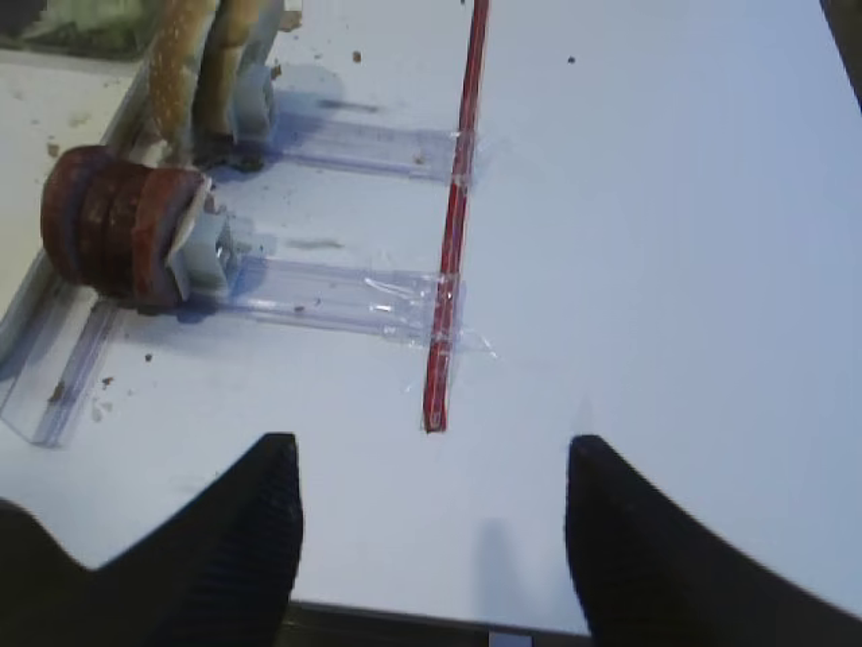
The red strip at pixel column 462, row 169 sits 30.0 cm from the gripper's fingertips.
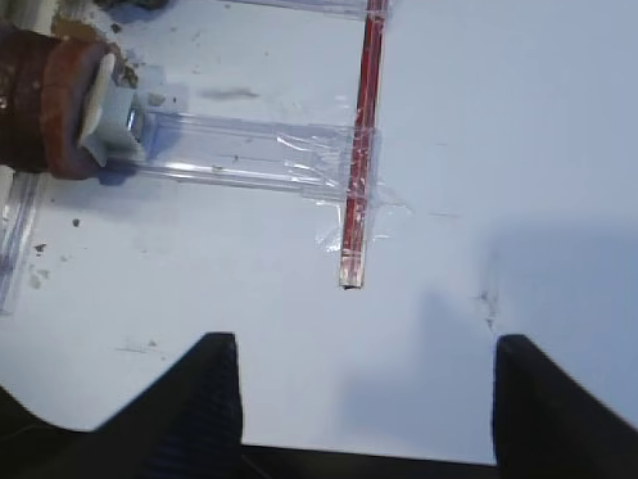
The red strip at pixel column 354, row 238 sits 20.1 cm from the gripper's fingertips.
